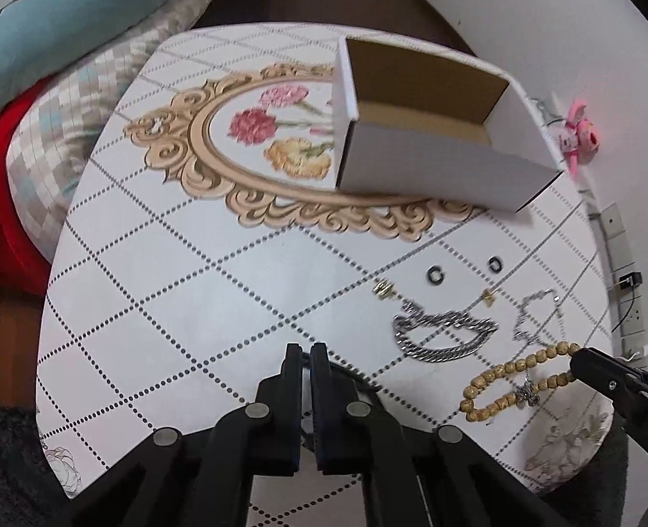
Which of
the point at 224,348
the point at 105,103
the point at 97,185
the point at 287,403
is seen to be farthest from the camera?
the point at 105,103

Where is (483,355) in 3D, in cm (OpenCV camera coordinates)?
(11.8, 6.6, 18.7)

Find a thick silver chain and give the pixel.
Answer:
(441, 332)

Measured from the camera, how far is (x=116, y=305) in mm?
170

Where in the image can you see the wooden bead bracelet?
(518, 381)

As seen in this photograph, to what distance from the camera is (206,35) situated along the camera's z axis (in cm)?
29.7

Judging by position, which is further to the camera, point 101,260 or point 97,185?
point 97,185

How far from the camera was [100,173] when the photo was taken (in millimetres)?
205

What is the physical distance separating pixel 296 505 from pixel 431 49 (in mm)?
533

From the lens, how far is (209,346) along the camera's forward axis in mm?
170

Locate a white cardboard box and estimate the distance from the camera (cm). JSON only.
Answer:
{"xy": [441, 173], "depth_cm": 19.6}

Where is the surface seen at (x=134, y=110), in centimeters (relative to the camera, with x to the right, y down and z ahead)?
(-19.6, -16.6, 23.5)

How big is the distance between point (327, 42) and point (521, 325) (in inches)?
14.93

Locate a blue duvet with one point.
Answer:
[11, 57]

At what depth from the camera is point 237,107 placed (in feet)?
0.798

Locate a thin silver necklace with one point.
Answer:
(534, 315)

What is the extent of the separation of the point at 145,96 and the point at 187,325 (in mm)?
259

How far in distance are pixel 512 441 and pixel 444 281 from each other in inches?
5.67

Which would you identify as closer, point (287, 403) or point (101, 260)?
point (287, 403)

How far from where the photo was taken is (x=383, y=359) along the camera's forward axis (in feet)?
0.590

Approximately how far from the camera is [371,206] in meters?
0.218

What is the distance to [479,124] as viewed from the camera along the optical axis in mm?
272
